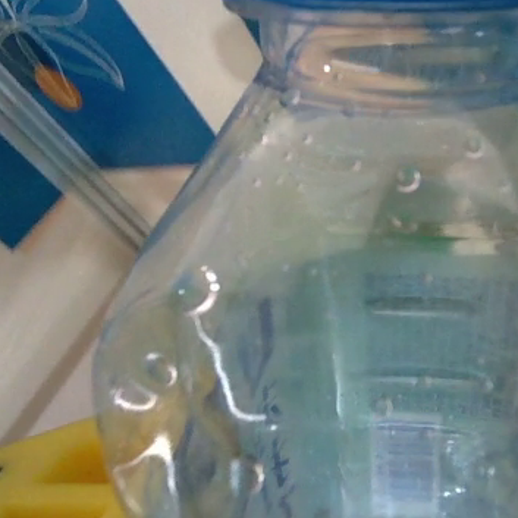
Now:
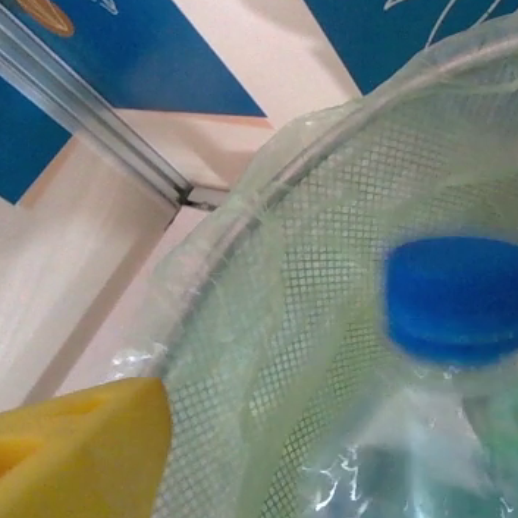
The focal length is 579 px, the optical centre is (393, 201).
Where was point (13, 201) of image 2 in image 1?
[11, 248]
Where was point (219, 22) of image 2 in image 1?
[205, 89]
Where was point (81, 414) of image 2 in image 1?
on the gripper
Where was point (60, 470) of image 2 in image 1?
on the gripper
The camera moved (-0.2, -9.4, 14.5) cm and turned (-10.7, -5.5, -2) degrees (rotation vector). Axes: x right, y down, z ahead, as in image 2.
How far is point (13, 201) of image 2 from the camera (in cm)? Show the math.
In image 1: (11, 248)
Lens distortion: small
Corrected for the turn = (11, 248) rotated by (10.7, 5.5, 2) degrees = (85, 128)
Shift in y = 128 - 201 = -73 px
Pixels from centre = 128 - 201 = -73 px
Depth = (focal length * move down - pixels from centre * move ahead) / shift = (579 * (-9.4) - (-73) * 14.5) / (-73) = (-5442.6 - (-1058.5)) / (-73) = -4384.1 / (-73) = 60.1 cm
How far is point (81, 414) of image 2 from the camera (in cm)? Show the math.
In image 1: it moves with the camera, so can't triangulate
Depth by eye ≈ 7.7 cm
